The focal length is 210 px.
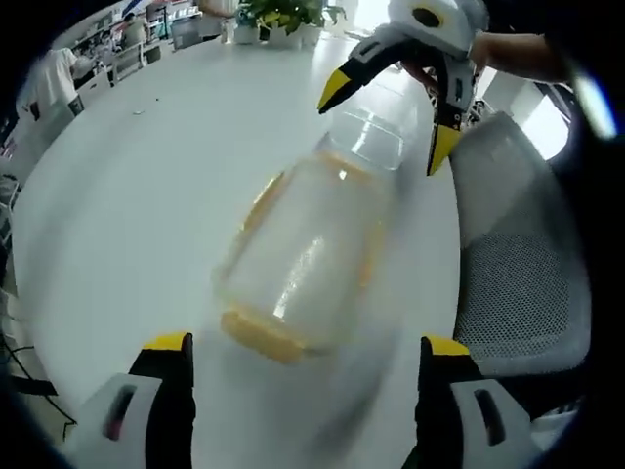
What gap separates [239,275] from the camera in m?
0.160

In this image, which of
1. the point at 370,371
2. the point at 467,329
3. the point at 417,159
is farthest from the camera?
the point at 417,159

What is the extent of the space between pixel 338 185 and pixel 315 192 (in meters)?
0.029

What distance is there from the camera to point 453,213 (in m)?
0.239

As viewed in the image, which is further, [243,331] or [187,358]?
[243,331]

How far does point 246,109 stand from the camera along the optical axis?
265 mm

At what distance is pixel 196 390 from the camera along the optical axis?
0.112 meters

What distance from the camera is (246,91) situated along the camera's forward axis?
0.297 meters

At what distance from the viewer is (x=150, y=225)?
16.3 centimetres

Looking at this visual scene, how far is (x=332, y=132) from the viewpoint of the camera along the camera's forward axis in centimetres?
26.4

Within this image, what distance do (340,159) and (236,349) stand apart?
228 millimetres

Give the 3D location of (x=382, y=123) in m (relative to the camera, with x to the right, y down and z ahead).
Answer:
(0.126, -0.208, 0.306)

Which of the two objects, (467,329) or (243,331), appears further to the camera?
(467,329)

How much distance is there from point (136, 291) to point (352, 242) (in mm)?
209

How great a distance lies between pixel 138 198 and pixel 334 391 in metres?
0.277

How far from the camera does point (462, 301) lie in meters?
0.194

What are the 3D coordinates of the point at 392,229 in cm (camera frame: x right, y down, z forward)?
(8.5, -1.3, 20.5)
